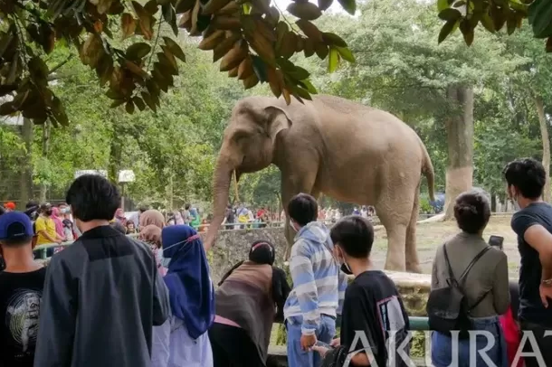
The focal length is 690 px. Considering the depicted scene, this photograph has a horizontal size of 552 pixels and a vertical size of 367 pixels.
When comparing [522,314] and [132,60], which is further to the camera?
[522,314]

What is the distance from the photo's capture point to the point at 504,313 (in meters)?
3.21

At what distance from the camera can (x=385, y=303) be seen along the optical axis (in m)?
2.70

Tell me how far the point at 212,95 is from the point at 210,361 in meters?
16.0

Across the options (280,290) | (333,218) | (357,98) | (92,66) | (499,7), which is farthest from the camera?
(333,218)

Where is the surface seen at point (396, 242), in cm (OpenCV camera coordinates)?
(131, 64, 749)

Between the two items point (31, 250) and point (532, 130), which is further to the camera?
point (532, 130)

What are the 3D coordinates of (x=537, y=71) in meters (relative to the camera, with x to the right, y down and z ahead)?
(8.01, -3.43, 20.91)

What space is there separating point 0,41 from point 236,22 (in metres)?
1.08

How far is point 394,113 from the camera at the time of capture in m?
17.5

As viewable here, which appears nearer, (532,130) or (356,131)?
(356,131)

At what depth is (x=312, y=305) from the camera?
3.54 metres

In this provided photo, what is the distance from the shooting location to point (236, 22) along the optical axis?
5.79 feet

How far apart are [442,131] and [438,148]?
5.30 feet

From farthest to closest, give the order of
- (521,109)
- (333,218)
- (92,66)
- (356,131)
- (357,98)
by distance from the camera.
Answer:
1. (521,109)
2. (333,218)
3. (357,98)
4. (356,131)
5. (92,66)

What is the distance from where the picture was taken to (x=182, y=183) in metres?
20.8

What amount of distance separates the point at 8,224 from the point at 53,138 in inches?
522

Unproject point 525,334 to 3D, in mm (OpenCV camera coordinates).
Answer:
(1178, 712, 3242)

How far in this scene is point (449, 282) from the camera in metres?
3.16

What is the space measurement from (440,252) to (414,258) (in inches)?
194

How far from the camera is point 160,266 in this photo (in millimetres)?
3922

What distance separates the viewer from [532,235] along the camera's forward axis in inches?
119

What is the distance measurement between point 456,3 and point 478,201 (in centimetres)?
121
